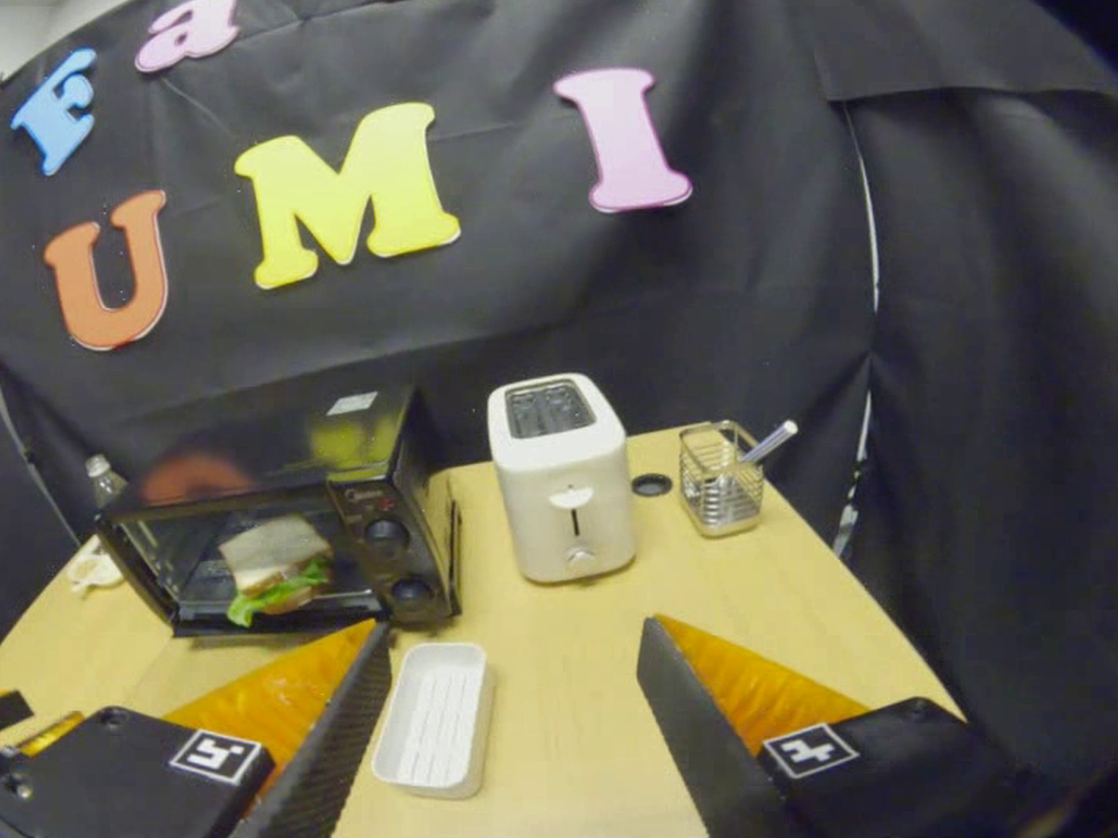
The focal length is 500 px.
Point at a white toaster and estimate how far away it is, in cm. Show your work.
Location: (554, 426)
Opposite edges: (500, 488), (625, 467)
Size in pixels = √((625 − 500)² + (488 − 467)²) = 127 px
Real size ≈ 11.4 cm
Depth = focal length × real size / size in pixels = 500 × 11.4 / 127 = 44.9 cm
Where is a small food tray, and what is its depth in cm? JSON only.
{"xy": [434, 725], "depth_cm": 33.9}
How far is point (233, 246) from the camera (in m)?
0.708
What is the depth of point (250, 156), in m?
0.653
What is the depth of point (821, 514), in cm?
83.3
